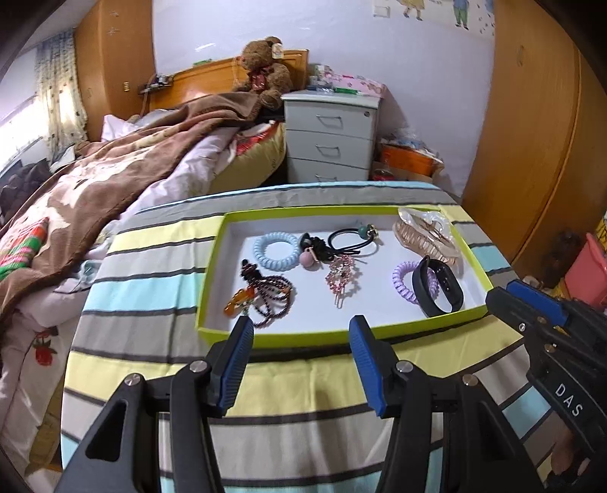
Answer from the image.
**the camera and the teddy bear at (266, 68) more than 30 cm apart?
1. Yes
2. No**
1.

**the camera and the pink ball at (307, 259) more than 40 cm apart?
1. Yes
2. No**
2.

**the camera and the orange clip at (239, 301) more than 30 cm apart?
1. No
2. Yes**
1.

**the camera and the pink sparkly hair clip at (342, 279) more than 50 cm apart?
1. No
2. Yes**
1.

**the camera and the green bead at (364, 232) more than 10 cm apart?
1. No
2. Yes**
2.

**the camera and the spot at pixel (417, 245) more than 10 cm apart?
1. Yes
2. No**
1.

